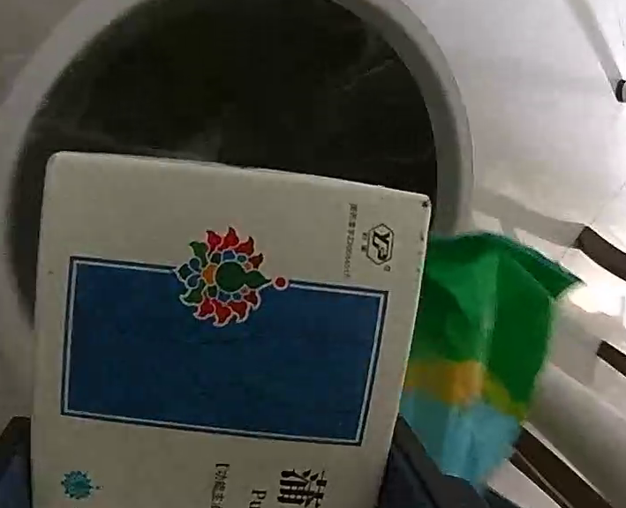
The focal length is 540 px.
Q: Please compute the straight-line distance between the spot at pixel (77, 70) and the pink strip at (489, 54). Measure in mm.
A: pink strip not found
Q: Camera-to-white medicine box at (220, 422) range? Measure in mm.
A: 97
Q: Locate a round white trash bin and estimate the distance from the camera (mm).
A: (449, 105), 265 mm
